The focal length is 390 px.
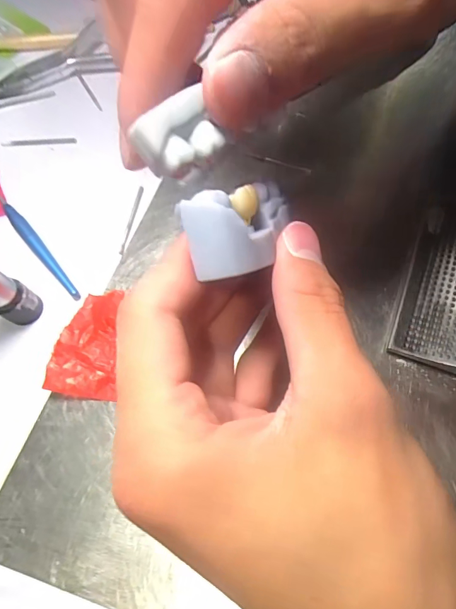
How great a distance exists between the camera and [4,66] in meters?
0.299

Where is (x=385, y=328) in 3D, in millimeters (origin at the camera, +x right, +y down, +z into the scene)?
(84, 15, 193)

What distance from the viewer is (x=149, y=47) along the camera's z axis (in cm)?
11.6

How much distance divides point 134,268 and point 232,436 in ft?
0.487

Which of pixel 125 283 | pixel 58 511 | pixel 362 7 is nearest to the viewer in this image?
pixel 362 7

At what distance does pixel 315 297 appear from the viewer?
112mm

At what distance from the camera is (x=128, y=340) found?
0.107m

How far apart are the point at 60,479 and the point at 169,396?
12.2cm

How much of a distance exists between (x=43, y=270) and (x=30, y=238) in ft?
0.063

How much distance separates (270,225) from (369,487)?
8.6 cm

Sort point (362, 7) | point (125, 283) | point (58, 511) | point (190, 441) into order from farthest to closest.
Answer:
1. point (125, 283)
2. point (58, 511)
3. point (362, 7)
4. point (190, 441)

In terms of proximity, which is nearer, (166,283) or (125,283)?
(166,283)

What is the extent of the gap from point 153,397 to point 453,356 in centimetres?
14.8

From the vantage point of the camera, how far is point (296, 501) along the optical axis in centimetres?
8.3

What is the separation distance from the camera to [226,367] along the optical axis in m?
0.144

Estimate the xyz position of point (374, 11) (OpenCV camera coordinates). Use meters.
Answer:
(0.040, -0.075, 0.110)

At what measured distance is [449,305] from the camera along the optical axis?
18.5cm

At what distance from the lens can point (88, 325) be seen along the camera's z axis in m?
0.211

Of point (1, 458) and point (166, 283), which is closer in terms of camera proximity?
point (166, 283)

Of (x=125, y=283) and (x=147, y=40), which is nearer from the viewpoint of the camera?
(x=147, y=40)

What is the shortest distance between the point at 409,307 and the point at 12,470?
207mm

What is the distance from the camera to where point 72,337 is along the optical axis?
0.682ft

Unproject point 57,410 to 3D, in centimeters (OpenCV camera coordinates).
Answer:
(-8.1, 5.5, 19.6)
